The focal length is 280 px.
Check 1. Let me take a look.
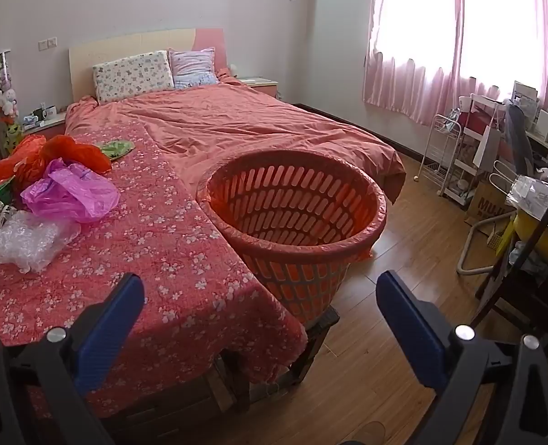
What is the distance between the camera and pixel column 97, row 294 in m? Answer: 0.21
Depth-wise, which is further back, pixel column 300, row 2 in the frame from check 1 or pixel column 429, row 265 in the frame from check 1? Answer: pixel column 300, row 2 in the frame from check 1
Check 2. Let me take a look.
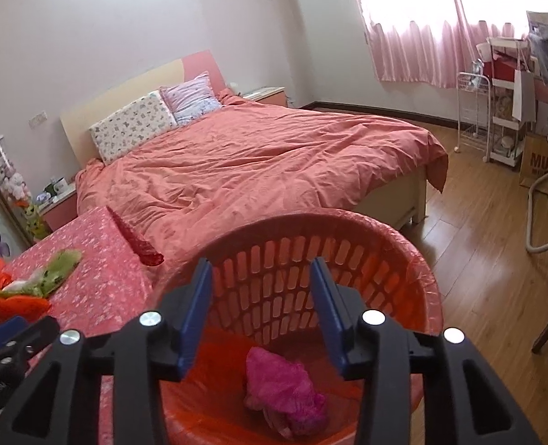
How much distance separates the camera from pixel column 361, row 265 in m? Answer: 0.31
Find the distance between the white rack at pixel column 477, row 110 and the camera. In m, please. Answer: 1.51
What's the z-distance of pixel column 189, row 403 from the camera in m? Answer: 0.22
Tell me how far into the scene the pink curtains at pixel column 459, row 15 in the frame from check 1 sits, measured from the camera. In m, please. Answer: 1.34
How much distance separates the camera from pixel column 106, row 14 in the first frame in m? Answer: 1.56
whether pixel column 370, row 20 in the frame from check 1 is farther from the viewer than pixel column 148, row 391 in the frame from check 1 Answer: Yes.
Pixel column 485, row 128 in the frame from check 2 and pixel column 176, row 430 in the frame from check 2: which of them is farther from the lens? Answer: pixel column 485, row 128 in the frame from check 2
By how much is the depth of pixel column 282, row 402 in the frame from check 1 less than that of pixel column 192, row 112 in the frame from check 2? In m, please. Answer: 1.30
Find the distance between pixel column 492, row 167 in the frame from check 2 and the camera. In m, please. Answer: 1.36
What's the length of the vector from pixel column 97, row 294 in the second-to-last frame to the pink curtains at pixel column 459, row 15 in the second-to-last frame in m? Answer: 2.56
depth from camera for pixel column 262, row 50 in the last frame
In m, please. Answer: 2.52
